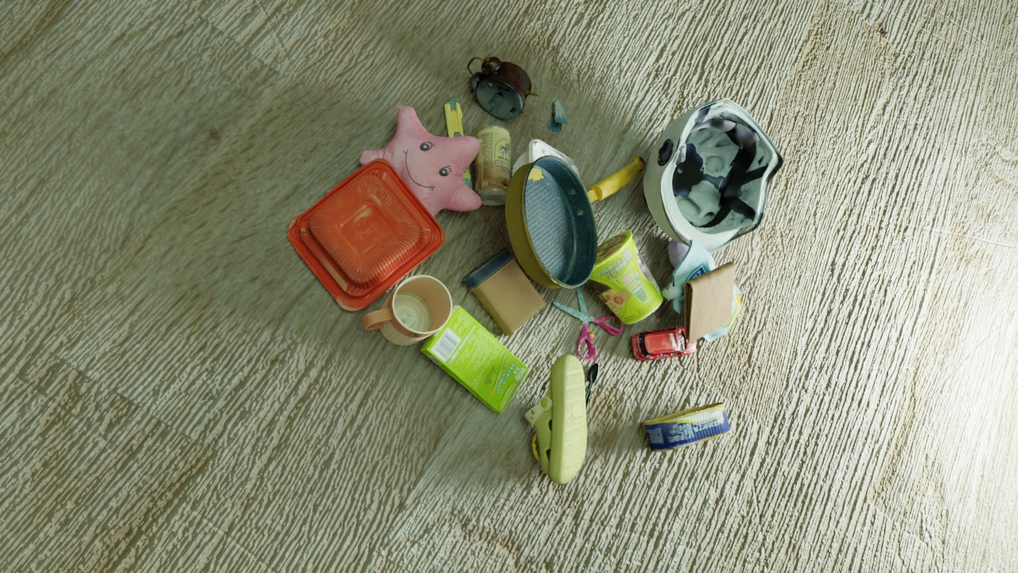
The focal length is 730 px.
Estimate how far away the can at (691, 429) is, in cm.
117.6
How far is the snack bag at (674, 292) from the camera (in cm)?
121.9
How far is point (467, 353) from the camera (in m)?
1.063
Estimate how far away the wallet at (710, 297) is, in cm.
119.1
